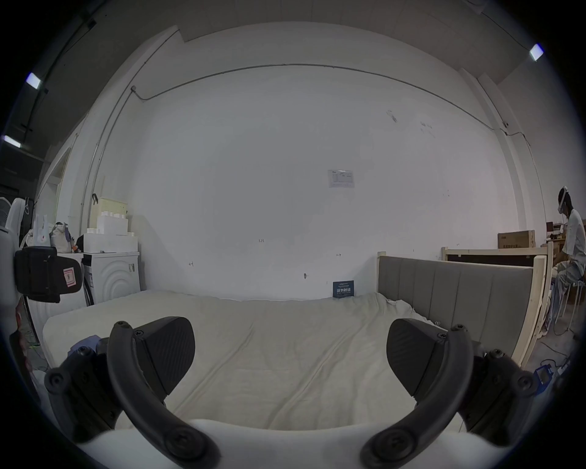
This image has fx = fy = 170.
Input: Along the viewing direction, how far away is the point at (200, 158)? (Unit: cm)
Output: It's about 138.8 centimeters away.
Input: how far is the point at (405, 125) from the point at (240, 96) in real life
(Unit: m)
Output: Somewhere around 1.877 meters.
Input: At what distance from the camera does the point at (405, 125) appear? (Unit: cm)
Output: Approximately 144.4 centimeters.
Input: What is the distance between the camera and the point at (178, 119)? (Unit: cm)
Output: It's about 141.7 centimeters away.
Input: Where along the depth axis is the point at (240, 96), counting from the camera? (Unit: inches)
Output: Estimated at 56.8 inches.
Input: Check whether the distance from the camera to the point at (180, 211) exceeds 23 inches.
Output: yes
